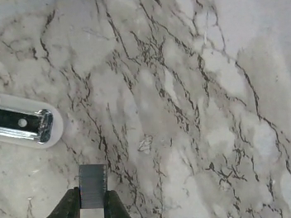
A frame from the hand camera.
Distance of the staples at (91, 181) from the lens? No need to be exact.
approximately 14 centimetres
